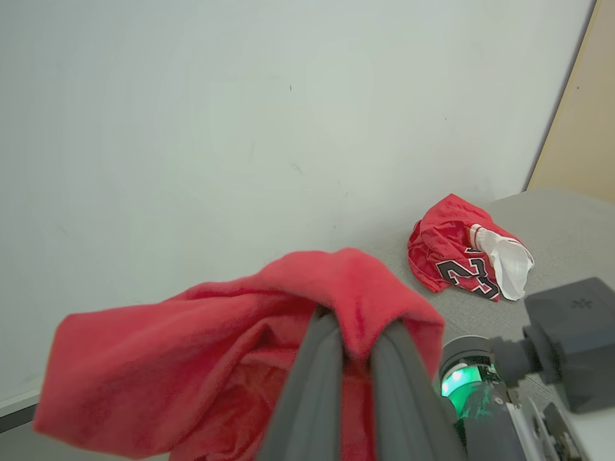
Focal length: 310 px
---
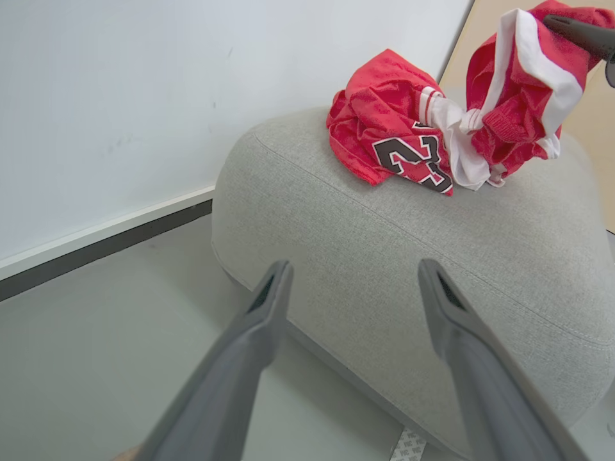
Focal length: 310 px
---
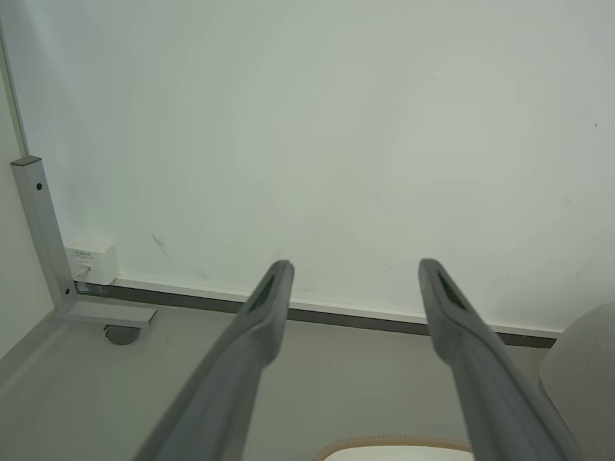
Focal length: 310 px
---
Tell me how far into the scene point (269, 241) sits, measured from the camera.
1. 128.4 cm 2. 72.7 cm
2.

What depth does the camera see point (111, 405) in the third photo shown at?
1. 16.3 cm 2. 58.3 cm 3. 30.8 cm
2.

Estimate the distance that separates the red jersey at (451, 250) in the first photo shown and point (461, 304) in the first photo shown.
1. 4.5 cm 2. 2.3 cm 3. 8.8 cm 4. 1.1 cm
3.

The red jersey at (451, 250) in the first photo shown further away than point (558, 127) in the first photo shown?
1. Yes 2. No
2.

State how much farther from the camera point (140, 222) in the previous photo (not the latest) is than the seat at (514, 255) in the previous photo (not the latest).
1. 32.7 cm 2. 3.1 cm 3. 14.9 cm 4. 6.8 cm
1.

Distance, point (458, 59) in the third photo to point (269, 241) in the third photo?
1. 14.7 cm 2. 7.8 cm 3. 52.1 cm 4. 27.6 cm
3.

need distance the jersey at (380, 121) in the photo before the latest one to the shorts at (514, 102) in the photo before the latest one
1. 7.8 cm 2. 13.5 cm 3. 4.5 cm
2.

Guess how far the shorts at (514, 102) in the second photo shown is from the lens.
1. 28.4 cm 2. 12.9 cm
1.

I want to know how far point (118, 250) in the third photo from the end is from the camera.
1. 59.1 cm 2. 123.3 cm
1.

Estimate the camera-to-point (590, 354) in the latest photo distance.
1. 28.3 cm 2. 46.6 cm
2.

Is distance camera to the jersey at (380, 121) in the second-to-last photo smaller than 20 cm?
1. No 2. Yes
1.

